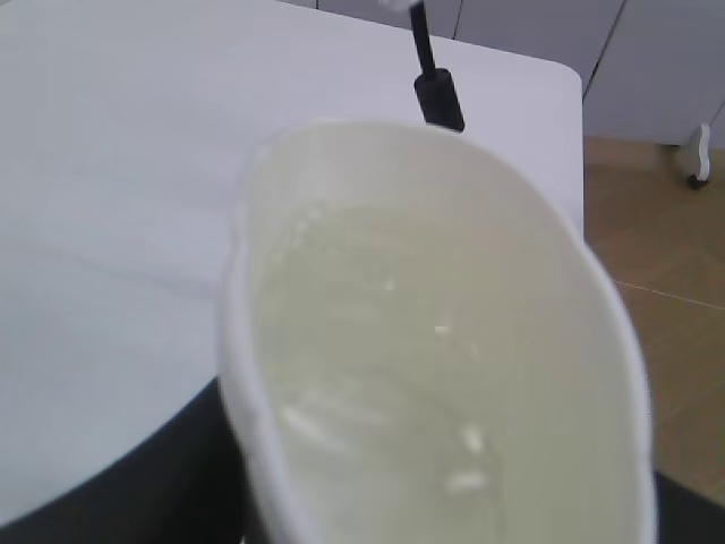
depth difference (the surface at [589, 197] farther than the surface at [56, 180]): 131.1 cm
depth difference (the brown floor near [668, 261] farther than the surface at [52, 526]): 149.3 cm
depth difference (the surface at [47, 65] farther than the surface at [196, 333]): 18.6 cm
depth difference (the surface at [84, 53] farther than the surface at [8, 368]): 23.5 cm
point-to-point distance the surface at [8, 368]–the brown floor near [668, 261]: 162.8 cm
the surface at [47, 65] / the surface at [196, 333] distance: 34.6 cm
d(the surface at [52, 526], the surface at [56, 180]): 40.5 cm
